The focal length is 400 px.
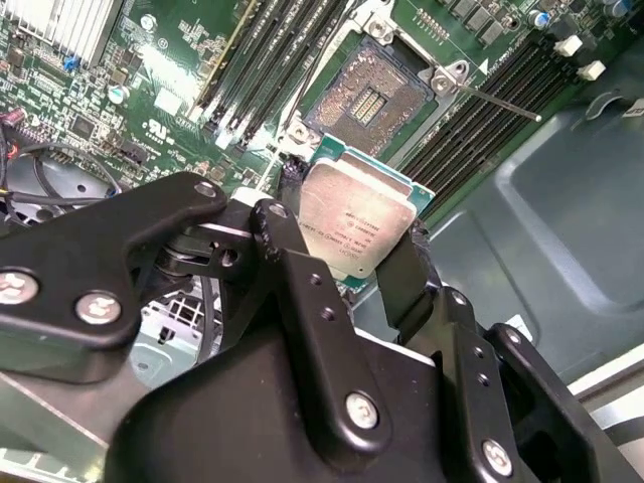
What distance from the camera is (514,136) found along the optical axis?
0.784 ft

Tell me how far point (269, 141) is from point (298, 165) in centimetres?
11.3

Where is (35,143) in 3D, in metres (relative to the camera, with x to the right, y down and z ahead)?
(-0.176, -0.059, 0.244)

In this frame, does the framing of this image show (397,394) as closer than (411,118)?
Yes

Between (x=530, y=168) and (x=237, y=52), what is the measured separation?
181 millimetres

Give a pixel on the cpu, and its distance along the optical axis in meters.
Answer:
(357, 217), 0.144 meters

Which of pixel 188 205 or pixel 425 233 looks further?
pixel 425 233

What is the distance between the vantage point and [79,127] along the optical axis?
24.1 centimetres

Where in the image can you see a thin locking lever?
[492,101]

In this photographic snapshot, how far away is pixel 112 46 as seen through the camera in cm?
21.5

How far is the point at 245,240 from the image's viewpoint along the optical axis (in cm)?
10.8

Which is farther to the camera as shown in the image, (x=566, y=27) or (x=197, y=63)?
(x=197, y=63)

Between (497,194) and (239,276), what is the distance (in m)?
0.189

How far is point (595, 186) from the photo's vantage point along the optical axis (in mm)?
191

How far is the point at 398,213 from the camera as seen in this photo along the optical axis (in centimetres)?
14.3

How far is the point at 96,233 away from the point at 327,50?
0.179 metres

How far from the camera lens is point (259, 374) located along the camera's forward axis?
0.068m

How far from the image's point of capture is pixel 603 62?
21.7 centimetres

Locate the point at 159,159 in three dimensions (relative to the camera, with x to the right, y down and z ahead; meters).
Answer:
(-0.103, -0.051, 0.253)
